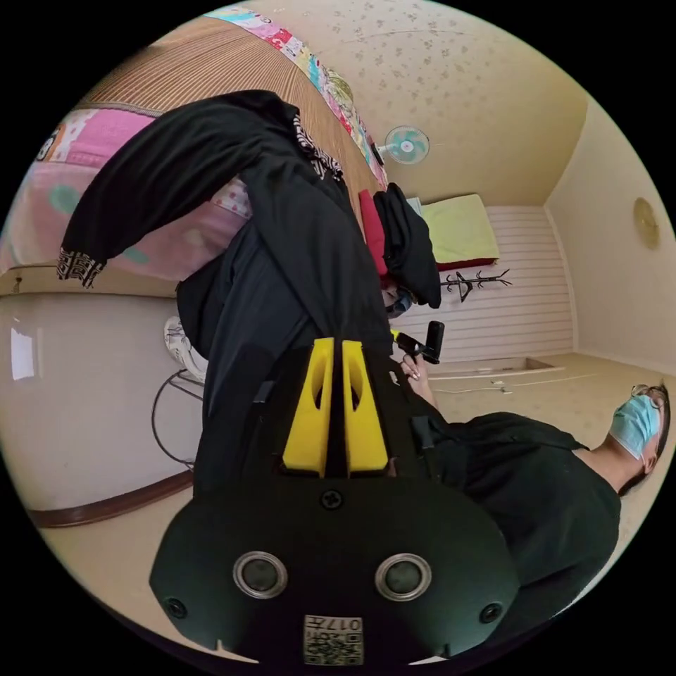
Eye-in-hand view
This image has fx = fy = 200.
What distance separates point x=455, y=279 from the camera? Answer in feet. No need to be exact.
7
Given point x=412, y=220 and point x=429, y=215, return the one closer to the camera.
point x=412, y=220
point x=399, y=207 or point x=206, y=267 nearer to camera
point x=206, y=267
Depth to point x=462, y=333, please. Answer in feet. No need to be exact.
8
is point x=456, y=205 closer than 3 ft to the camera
no
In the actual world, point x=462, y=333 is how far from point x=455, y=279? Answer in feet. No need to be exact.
2
